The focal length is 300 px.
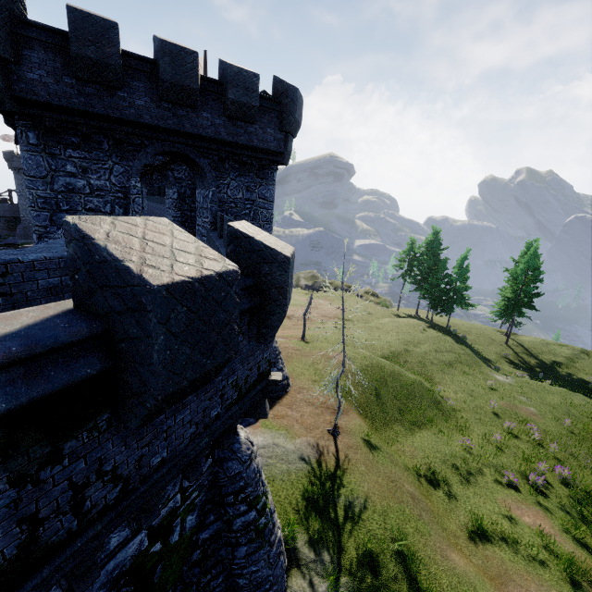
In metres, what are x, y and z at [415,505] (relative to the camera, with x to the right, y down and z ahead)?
(4.82, 8.42, 11.90)

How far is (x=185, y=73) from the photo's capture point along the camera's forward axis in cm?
1090

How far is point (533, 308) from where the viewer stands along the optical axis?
35750mm

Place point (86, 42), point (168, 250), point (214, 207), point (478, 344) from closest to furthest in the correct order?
1. point (168, 250)
2. point (86, 42)
3. point (214, 207)
4. point (478, 344)

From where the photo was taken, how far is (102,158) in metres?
11.1

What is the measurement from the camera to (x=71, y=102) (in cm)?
986

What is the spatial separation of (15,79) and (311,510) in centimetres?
1706

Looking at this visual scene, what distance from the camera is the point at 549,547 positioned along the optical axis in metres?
11.0

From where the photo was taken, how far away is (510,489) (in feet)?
46.3

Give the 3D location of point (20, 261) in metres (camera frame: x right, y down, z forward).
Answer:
(-5.21, -0.66, 5.61)

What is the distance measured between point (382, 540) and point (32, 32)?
64.0 ft

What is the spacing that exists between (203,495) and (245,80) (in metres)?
14.3

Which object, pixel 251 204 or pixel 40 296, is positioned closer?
pixel 40 296

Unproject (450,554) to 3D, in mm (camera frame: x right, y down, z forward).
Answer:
(5354, 8987, 10289)

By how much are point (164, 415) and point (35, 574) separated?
6.06 feet

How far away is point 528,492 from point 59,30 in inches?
1028

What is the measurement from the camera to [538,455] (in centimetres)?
1734

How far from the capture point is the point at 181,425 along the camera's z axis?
4625 millimetres

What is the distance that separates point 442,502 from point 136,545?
1312cm

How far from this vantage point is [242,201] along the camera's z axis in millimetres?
14484

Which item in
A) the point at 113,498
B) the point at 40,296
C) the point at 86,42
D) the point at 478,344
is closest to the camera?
the point at 113,498

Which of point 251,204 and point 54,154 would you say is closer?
point 54,154

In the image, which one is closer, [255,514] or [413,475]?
[255,514]
